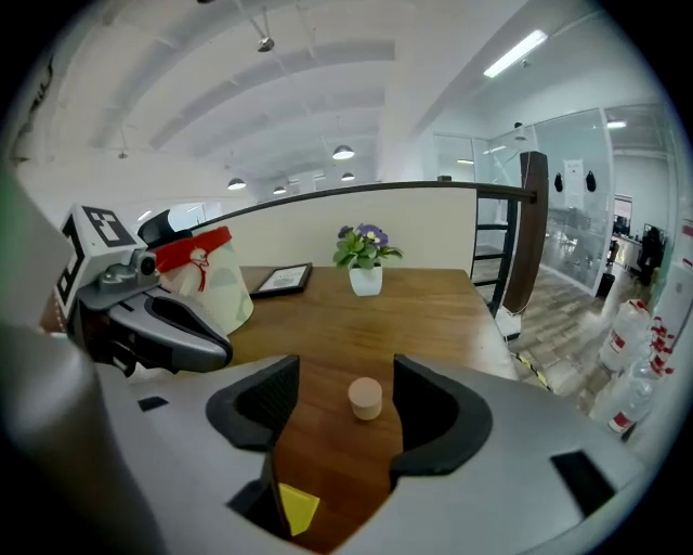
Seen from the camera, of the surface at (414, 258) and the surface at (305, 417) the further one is the surface at (414, 258).
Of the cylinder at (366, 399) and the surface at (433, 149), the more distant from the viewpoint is the surface at (433, 149).
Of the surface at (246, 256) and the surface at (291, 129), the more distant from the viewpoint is the surface at (291, 129).
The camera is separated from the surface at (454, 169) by 2699mm.
